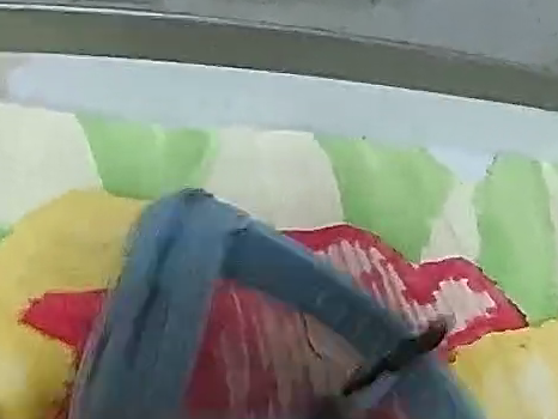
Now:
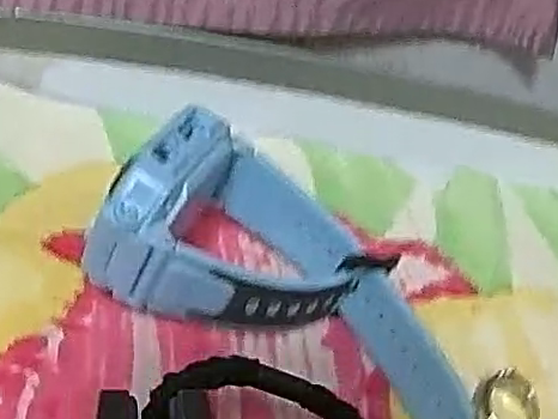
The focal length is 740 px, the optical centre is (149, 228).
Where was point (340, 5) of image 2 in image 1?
out of view
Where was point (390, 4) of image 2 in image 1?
out of view
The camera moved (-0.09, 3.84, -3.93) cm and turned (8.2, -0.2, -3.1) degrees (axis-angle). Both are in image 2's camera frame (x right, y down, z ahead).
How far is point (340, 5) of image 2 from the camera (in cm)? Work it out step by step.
In image 1: out of view, so can't triangulate
Depth: about 110.7 cm
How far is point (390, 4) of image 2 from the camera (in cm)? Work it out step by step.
In image 1: out of view, so can't triangulate
Depth: about 111.2 cm
